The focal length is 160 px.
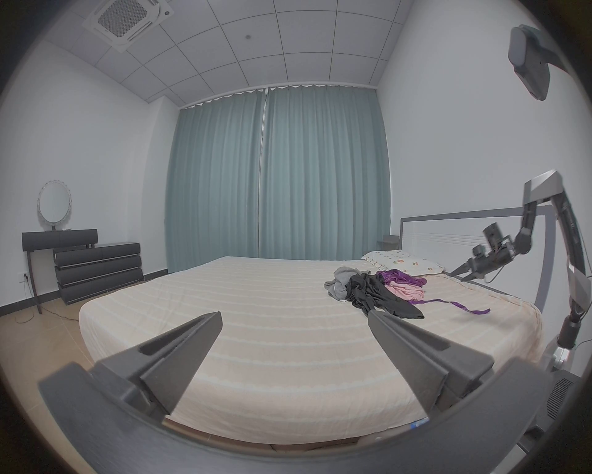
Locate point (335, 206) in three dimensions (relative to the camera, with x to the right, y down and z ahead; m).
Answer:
(0.486, -0.376, 1.912)

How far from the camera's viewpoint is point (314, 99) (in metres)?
1.837

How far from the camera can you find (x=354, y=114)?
180.5cm

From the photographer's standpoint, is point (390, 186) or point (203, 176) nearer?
point (390, 186)

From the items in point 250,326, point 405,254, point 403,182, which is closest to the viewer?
point 250,326

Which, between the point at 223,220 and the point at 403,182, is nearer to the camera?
the point at 403,182

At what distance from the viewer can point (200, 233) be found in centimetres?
207.0

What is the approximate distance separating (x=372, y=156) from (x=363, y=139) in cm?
26.8

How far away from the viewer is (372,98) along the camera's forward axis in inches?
68.82

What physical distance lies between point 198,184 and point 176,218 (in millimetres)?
637

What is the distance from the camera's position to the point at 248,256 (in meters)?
2.025

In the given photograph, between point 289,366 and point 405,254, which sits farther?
point 405,254

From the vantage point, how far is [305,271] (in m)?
1.222

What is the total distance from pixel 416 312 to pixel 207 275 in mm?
1186

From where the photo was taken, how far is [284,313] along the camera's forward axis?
580 millimetres

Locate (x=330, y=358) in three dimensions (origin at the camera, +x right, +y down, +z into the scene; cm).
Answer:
(8.9, 31.2, 34.3)

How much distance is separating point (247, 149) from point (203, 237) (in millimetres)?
1356

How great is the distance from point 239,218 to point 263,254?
556 millimetres

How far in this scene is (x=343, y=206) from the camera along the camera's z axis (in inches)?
75.04

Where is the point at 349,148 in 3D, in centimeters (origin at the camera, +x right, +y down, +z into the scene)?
(69.7, -114.8, 185.0)

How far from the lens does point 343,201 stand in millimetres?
1903

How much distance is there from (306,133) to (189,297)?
85.00 inches

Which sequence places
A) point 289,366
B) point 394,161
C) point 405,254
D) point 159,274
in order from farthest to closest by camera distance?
point 159,274 → point 394,161 → point 405,254 → point 289,366
